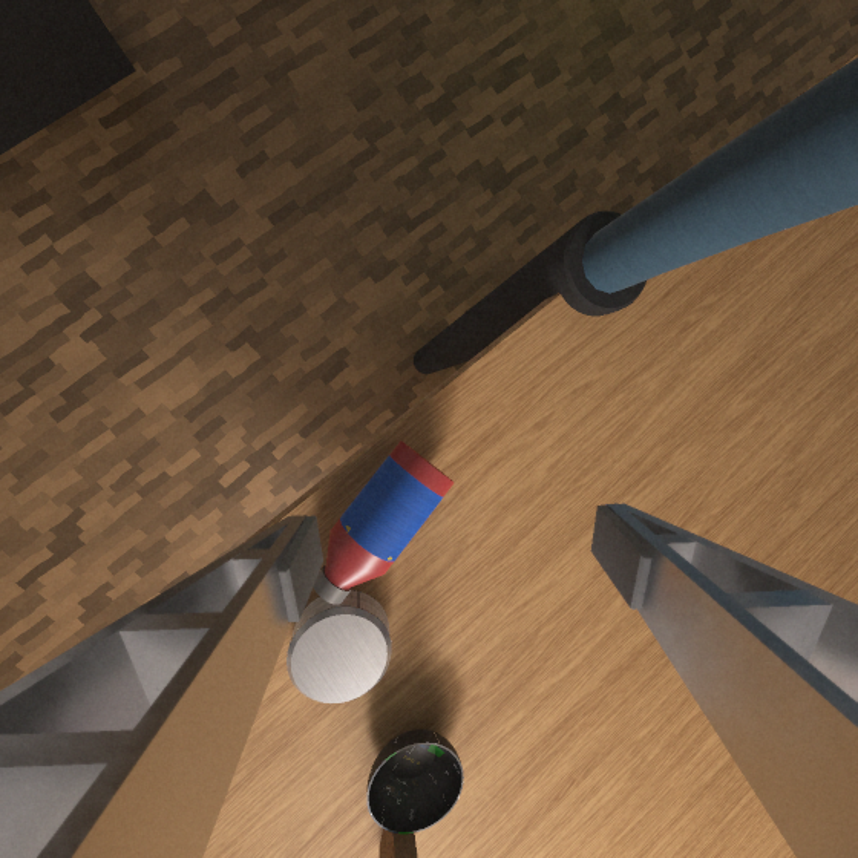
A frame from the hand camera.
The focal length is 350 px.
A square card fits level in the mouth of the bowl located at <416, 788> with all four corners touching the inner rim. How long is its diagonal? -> Around 8.5 cm
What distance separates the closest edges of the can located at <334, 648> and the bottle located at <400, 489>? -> Around 0.5 cm
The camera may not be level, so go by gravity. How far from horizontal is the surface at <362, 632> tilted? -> Around 0 deg
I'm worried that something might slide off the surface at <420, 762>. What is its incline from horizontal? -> Around 0 deg
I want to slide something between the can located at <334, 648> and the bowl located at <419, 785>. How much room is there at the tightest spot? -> Around 6.3 cm
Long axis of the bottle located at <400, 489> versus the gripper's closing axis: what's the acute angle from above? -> Around 49 deg
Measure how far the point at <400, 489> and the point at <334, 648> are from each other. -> Around 14.7 cm
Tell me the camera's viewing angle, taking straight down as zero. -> Around 12 deg
